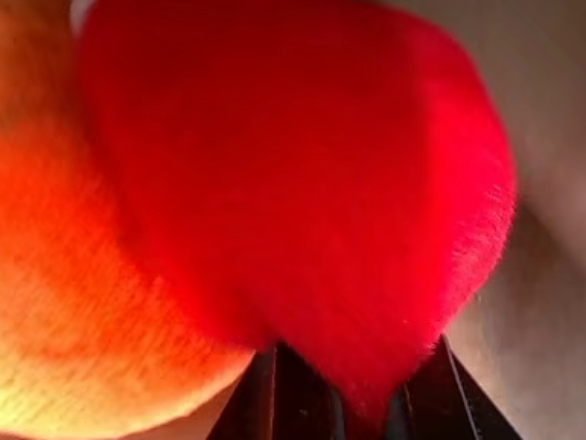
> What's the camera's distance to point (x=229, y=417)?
I'd say 65 mm.
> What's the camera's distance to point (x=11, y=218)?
I'd say 93 mm.
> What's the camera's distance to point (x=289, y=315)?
I'd say 69 mm.
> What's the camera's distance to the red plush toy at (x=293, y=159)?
I'd say 75 mm.
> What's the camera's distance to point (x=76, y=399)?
I'd say 91 mm.
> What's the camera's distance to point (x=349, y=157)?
I'd say 75 mm.
